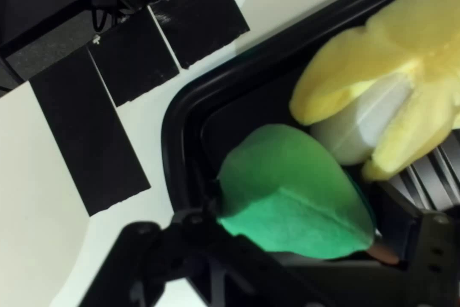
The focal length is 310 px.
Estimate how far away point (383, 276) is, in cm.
9.1
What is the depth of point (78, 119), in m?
0.217
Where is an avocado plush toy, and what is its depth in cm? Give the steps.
Pixel: (295, 207)
Opposite edges: (219, 179), (363, 200)
Size in the image = sqrt((363 - 219)^2 + (200 - 179)^2) = 146 px
Physical size: about 6.8 cm
Distance from the camera = focal length * physical size / size in the image = 310 * 6.8 / 146 = 14.4 cm
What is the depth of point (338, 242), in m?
0.148
